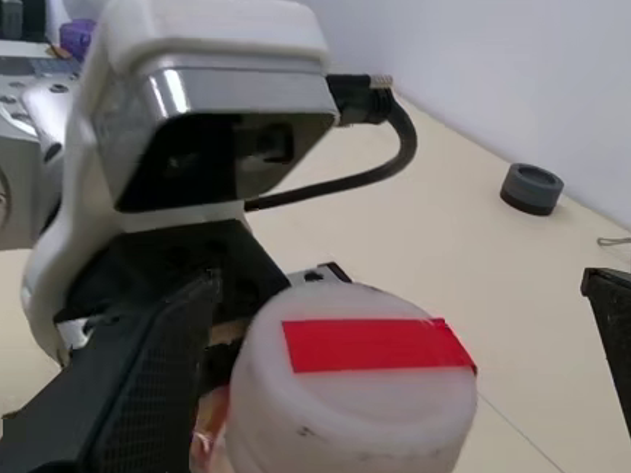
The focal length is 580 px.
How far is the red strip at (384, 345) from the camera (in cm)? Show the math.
True span ≈ 3.3 cm
Endpoints: (288, 344), (462, 347)
Apparent span = √((462 − 288)² + (347 − 344)²) = 174 px
Distance from the camera = focal length × true span ÷ apparent span = 580 × 3.3 ÷ 174 = 11.0 cm
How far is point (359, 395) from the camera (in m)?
0.094
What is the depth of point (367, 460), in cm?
8.9
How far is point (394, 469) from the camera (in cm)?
9.0
